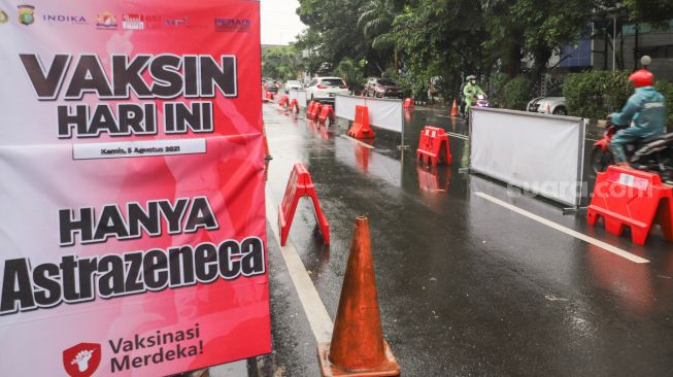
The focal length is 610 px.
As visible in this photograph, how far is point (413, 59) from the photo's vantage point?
2989 cm

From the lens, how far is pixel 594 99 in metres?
20.6

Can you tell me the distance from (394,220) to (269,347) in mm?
4310

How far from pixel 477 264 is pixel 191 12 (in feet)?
12.9

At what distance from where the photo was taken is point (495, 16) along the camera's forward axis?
23.8 metres

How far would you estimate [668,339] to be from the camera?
14.0 ft

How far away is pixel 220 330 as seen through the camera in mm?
3416

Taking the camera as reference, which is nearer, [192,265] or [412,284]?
[192,265]

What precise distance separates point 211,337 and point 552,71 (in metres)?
31.4

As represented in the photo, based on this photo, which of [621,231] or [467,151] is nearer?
[621,231]

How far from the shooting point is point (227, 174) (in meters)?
3.34

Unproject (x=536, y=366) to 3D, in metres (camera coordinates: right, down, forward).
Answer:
(1.28, 1.14, 3.91)

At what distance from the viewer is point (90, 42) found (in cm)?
292

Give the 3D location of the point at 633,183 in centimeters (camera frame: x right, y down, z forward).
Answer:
(334, -5, 685)

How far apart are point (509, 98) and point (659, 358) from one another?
76.7 feet

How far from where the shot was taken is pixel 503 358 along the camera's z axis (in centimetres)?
400

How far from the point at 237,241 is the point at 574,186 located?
5978mm

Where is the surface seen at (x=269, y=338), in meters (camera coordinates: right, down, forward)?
(-0.39, 0.88, 3.57)

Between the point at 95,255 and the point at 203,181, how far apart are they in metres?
0.66

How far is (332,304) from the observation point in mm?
4957

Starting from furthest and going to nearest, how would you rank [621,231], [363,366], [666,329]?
[621,231] > [666,329] > [363,366]

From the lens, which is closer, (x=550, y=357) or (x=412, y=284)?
(x=550, y=357)

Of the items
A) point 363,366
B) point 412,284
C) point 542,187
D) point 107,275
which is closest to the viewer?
point 107,275
